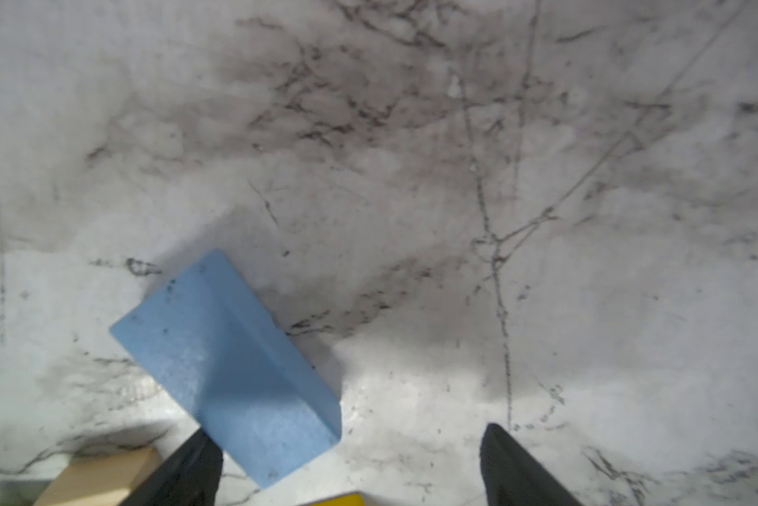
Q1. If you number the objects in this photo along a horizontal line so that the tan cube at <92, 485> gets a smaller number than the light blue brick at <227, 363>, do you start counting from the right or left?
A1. left

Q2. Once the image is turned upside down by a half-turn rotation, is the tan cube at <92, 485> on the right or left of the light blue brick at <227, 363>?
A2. right

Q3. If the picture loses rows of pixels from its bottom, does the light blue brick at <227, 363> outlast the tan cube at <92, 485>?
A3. yes

